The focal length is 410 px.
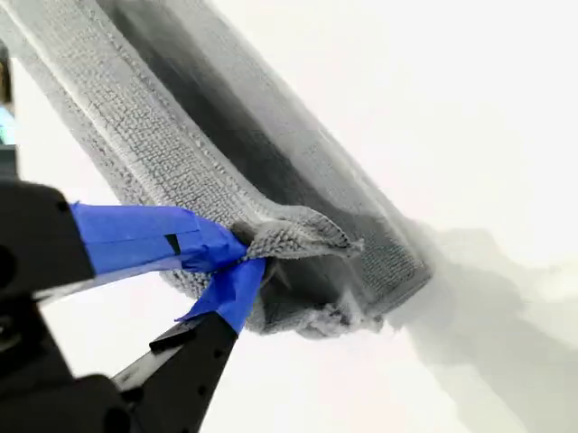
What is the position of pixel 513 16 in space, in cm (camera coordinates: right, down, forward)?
(6.8, -6.2, 12.6)

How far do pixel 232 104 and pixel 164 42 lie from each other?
5.5cm

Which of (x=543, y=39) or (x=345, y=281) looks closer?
(x=543, y=39)

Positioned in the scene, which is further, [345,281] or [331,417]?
[331,417]

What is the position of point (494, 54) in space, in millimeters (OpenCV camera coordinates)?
(65, -52, 132)

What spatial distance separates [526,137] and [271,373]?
7.33 inches

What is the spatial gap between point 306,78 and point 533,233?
0.11 meters

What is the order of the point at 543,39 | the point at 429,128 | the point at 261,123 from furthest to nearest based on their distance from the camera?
the point at 261,123 → the point at 429,128 → the point at 543,39

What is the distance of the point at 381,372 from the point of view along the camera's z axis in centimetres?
19.0

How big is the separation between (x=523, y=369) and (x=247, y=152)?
14.7cm

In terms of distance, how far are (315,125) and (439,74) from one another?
57 millimetres

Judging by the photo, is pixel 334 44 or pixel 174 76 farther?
pixel 174 76

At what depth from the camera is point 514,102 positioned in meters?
0.13

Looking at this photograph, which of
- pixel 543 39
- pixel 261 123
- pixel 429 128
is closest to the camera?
pixel 543 39

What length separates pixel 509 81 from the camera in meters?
0.13

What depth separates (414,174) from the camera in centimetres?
16.0

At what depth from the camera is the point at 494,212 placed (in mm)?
144

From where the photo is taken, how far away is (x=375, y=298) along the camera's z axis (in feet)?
0.56

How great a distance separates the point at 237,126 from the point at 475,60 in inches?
4.39

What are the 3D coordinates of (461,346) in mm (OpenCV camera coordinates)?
(67, 52, 163)

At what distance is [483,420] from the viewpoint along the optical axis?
0.536 feet

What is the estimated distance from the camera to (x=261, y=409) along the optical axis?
0.848 ft

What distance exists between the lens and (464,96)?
0.463ft
